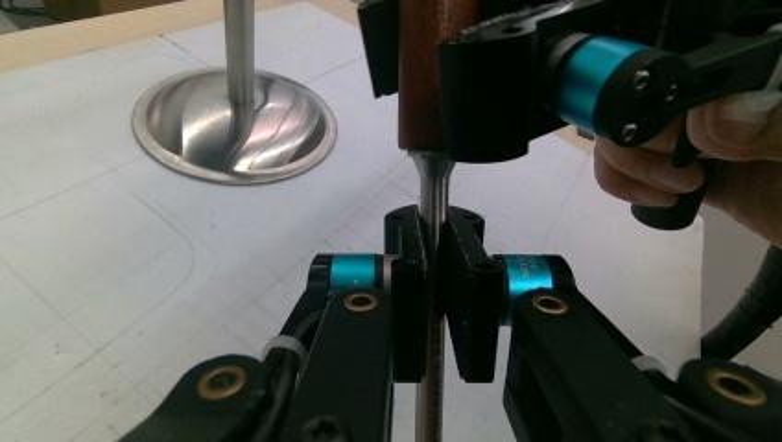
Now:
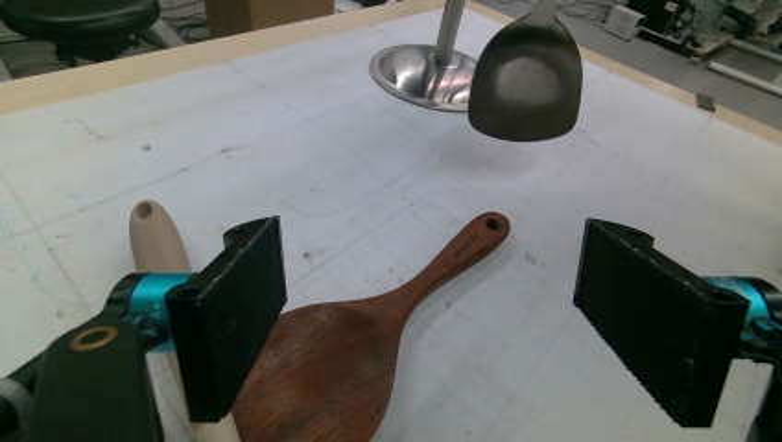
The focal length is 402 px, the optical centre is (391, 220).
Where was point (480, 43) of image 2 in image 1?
[320, 59]
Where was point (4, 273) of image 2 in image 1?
out of view
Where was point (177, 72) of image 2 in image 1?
out of view
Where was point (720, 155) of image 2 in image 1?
[598, 213]
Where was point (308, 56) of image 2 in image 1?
[29, 95]
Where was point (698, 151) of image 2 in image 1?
[574, 210]
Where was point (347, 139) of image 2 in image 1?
[41, 265]
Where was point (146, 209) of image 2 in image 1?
out of view
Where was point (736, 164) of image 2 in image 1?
[615, 225]
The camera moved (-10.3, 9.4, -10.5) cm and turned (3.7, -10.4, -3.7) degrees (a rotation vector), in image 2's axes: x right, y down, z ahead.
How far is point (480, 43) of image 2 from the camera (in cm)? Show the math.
Same point in image 1: (320, 59)
Lens distortion: small
Without the rotation = (320, 59) rotated by (-3.7, 10.4, 3.7) degrees = (404, 89)
Parallax in x = 404 − 480 = -76 px
Pixels from centre = 404 − 391 = 13 px
Depth = (focal length × move right − pixels from centre × move ahead) ÷ parallax = (402 × (-10.3) − 13 × (-10.5)) ÷ (-76) = (-4140.6 − (-136.5)) ÷ (-76) = -4004.1 ÷ (-76) = 52.7 cm
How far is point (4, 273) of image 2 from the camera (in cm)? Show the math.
Same point in image 1: out of view, so can't triangulate
Estimated depth ≈ 20.7 cm
